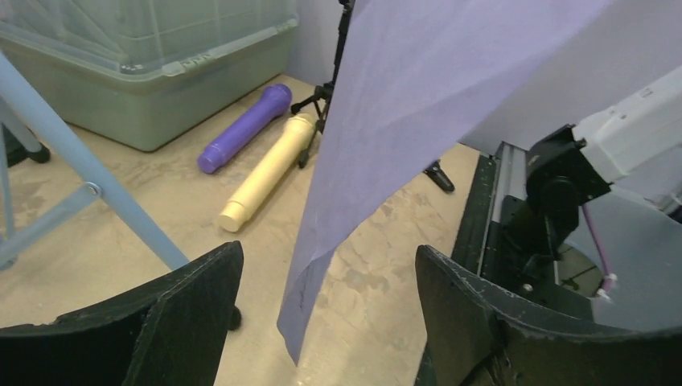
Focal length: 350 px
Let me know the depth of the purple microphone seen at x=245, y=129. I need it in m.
around 0.489 m

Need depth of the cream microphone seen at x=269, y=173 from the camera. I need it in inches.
around 16.7 in

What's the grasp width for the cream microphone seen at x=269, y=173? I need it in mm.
around 34 mm

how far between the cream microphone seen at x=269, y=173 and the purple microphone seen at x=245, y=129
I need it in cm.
around 10.5 cm

